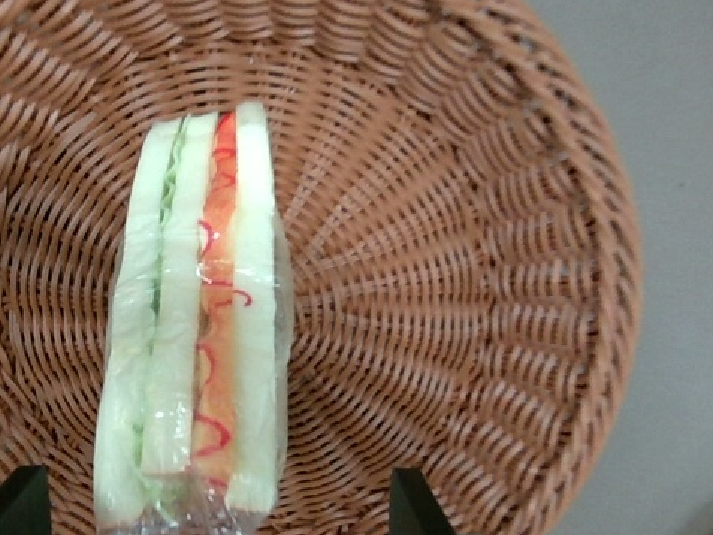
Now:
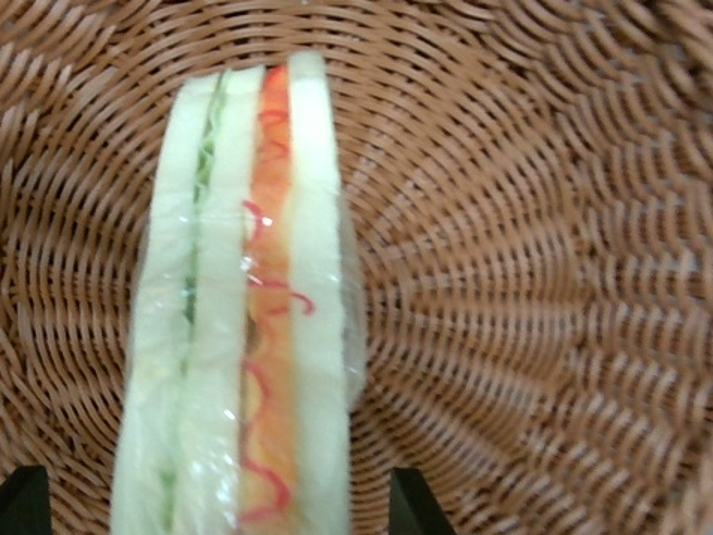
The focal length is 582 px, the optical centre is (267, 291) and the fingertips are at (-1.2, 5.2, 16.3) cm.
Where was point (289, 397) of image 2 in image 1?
[231, 366]
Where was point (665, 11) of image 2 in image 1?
[519, 76]
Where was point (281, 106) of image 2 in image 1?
[230, 146]
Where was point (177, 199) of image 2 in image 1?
[146, 219]
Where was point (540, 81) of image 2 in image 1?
[441, 124]
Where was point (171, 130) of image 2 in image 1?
[141, 164]
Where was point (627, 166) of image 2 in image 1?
[510, 193]
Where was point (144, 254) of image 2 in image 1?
[119, 263]
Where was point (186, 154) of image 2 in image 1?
[153, 184]
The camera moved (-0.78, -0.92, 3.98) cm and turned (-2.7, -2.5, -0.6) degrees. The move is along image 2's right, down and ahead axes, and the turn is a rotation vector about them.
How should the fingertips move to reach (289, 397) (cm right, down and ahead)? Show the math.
Same point in image 1: (231, 366)
Lens distortion: small
Corrected for the turn = (231, 366) rotated by (2.7, 2.5, 0.6) degrees = (256, 338)
Disparity in y = 338 - 397 = -59 px
Pixels from centre = 338 - 291 = 47 px
Depth = (focal length * move down - pixels from centre * move ahead) / disparity = (582 * (-0.92) - 47 * 3.98) / (-59) = (-535.44 - 187.06) / (-59) = -722.5 / (-59) = 12.2 cm
Right of the camera = (x - centre x) * depth / focal length = (289 - 267) * 12.2 / 582 = 0.5 cm
Down from the camera = (y - centre y) * depth / focal length = (397 - 291) * 12.2 / 582 = 2.2 cm
From the fingertips = (right, down, depth) - fingertips = (0.5, 2.2, 12.2) - (-1.2, 5.2, 16.3) = (1.7, -3.0, -4.1) cm
Would closing now pinch that exact spot? no
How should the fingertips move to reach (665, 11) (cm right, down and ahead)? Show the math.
Same point in image 1: (519, 76)
Lens distortion: small
Corrected for the turn = (519, 76) rotated by (2.7, 2.5, 0.6) degrees = (557, 42)
Disparity in x = 557 - 665 = -108 px
Pixels from centre = 557 - 267 = 290 px
Depth = (focal length * move right - pixels from centre * move ahead) / disparity = (582 * (-0.78) - 290 * 3.98) / (-108) = (-453.96 - 1154.2) / (-108) = -1608.16 / (-108) = 14.9 cm
Right of the camera = (x - centre x) * depth / focal length = (665 - 267) * 14.9 / 582 = 10.2 cm
Down from the camera = (y - centre y) * depth / focal length = (11 - 291) * 14.9 / 582 = -7.2 cm
From the fingertips = (right, down, depth) - fingertips = (10.2, -7.2, 14.9) - (-1.2, 5.2, 16.3) = (11.4, -12.4, -1.4) cm
Would closing now pinch that exact spot? no
